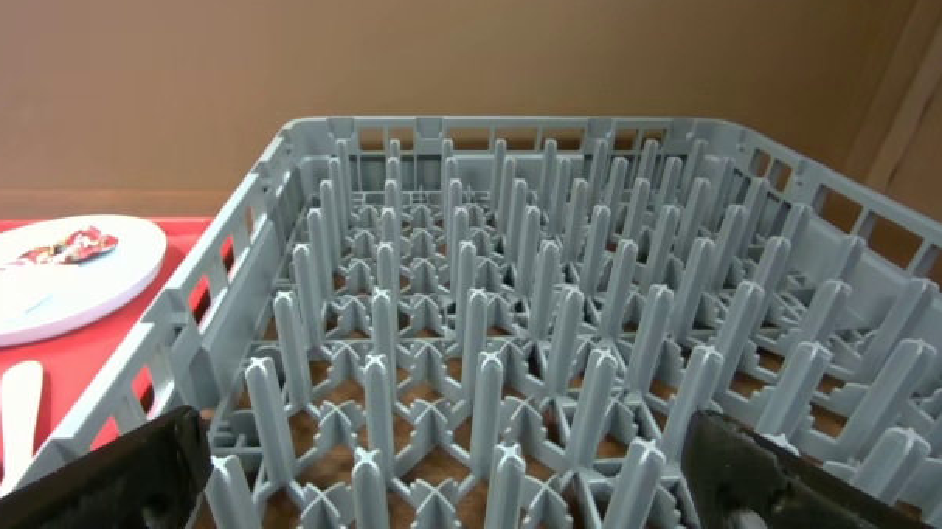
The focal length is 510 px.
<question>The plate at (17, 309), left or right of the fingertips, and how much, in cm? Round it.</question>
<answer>left by 33 centimetres</answer>
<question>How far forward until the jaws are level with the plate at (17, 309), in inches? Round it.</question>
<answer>10 inches</answer>
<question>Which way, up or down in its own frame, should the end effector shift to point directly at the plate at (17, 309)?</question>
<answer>down</answer>
